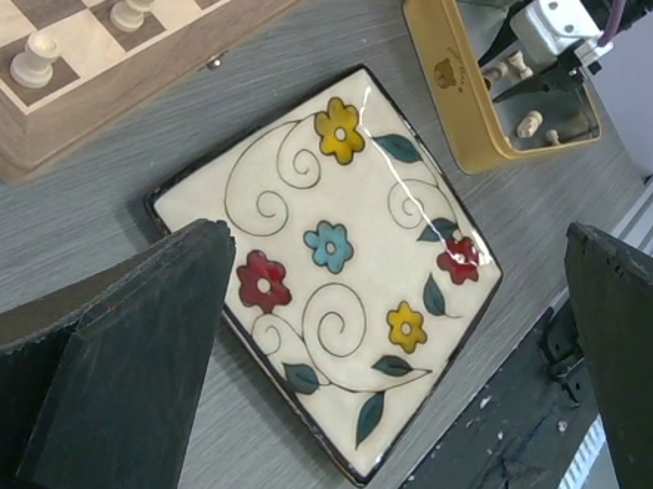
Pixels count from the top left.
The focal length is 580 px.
Q: Drag the pale pawn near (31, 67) horizontally toward the nearest side edge of the frame. Which of its sides is at the front, right or left?
A. right
B. left
A: B
Q: To get the pale pawn closer to the gripper, should someone slide it right or left in the camera image?
A. left
B. right
A: B
